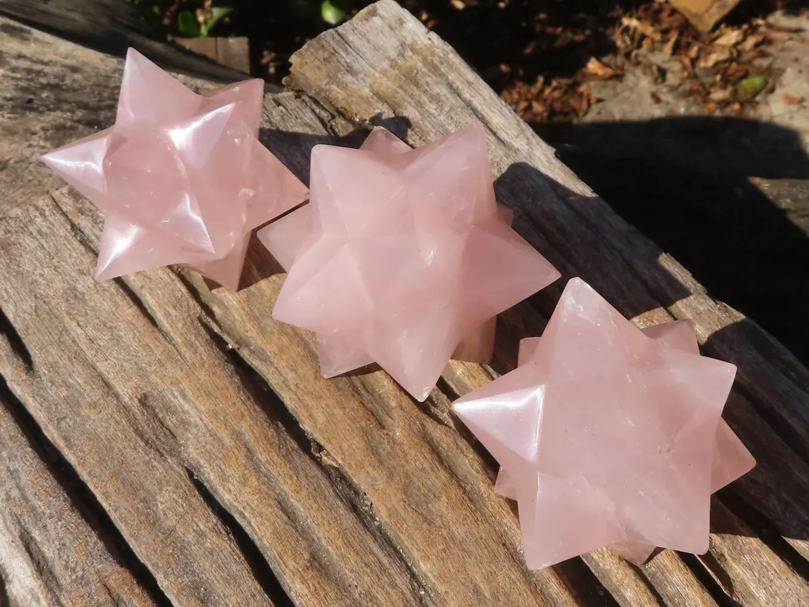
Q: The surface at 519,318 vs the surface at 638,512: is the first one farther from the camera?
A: yep
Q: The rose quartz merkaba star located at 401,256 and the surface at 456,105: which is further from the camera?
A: surface at 456,105
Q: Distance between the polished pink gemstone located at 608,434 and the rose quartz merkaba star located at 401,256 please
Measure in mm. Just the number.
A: 54
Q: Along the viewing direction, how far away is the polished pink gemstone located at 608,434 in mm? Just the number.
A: 173
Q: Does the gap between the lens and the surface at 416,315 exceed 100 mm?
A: yep
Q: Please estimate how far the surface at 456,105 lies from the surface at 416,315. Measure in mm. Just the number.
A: 76
